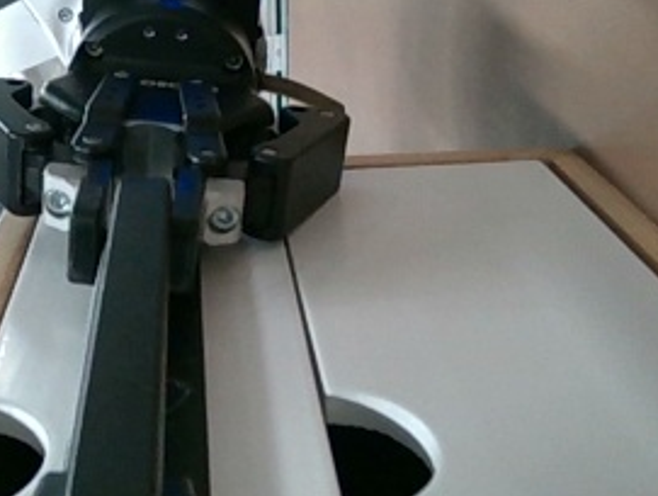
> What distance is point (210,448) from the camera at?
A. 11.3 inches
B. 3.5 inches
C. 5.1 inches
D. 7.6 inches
D
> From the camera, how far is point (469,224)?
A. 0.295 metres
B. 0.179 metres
A
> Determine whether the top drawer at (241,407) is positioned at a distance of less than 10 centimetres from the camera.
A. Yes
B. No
B
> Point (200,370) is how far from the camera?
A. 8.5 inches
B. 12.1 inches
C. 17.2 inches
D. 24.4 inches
A
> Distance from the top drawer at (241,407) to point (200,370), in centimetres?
1.7 centimetres
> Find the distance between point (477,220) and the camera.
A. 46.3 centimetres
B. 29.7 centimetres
B
